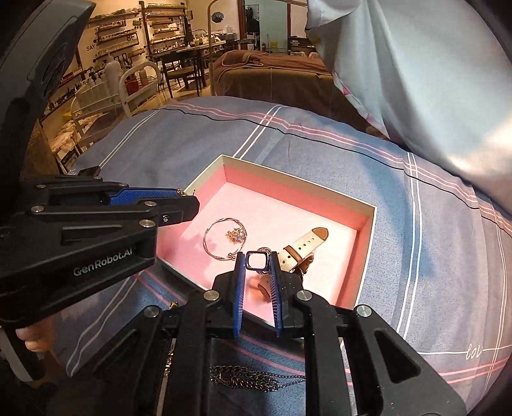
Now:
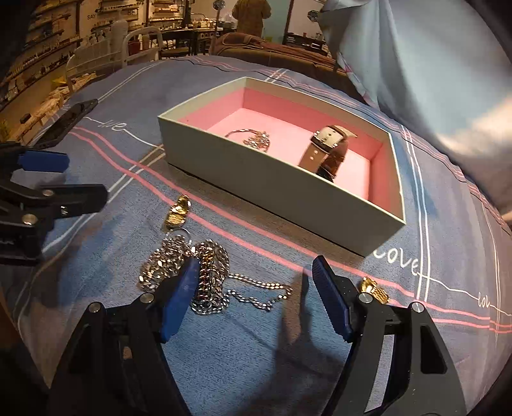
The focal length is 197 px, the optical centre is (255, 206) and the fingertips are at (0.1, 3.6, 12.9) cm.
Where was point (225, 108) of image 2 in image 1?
[208, 191]
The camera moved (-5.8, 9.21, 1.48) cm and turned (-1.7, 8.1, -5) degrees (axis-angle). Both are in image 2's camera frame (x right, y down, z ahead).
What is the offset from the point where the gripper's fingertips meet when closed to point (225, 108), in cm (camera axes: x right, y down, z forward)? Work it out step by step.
Same point in image 1: (208, 191)
Lens distortion: too large to triangulate
Depth: about 21.9 cm
Right of the camera: about -3.7 cm
Down from the camera: about -12.1 cm
From the fingertips = (right, down, depth) - fingertips = (-3.7, -12.1, 21.9) - (0.1, 3.6, 12.9) = (-3.8, -15.7, 9.0) cm
Would closing now pinch that exact spot? no
